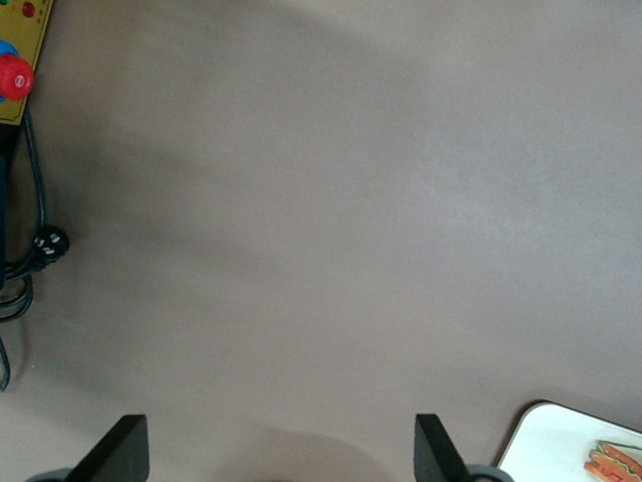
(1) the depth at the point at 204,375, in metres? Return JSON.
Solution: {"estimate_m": 0.552}
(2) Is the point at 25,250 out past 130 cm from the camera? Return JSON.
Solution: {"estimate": false}
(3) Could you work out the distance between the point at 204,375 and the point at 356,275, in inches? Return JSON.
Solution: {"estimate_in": 8.7}
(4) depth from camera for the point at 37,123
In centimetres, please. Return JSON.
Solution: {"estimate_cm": 52.1}
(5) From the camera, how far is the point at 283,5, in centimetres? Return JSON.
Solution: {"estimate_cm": 48.9}
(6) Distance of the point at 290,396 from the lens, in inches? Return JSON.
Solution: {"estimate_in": 21.6}
